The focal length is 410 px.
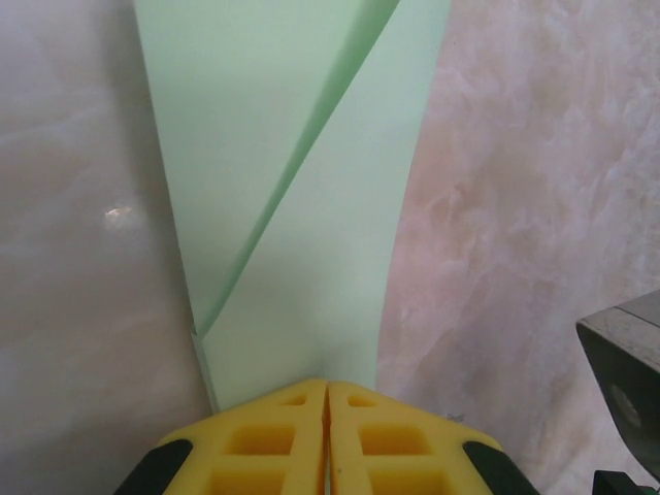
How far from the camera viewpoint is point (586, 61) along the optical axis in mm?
165

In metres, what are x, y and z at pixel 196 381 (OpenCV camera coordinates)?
(-0.024, 0.025, 0.076)

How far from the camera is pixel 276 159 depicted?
0.080 meters

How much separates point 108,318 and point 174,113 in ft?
0.116

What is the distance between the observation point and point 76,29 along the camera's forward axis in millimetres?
59

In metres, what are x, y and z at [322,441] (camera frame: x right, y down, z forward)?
(0.000, 0.032, 0.067)

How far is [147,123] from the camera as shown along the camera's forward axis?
2.62 inches

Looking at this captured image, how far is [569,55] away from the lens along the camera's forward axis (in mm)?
156

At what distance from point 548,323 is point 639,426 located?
8.0 centimetres

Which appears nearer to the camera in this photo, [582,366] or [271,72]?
[271,72]

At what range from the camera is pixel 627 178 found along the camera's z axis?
0.207 meters

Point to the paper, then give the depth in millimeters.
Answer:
[309,206], 86 millimeters

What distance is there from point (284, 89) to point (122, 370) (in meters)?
0.059

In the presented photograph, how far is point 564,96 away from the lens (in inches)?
6.15

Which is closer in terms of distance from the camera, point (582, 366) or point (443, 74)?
point (443, 74)

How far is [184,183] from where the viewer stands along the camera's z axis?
0.230 ft

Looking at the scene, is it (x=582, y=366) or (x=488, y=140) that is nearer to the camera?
(x=488, y=140)
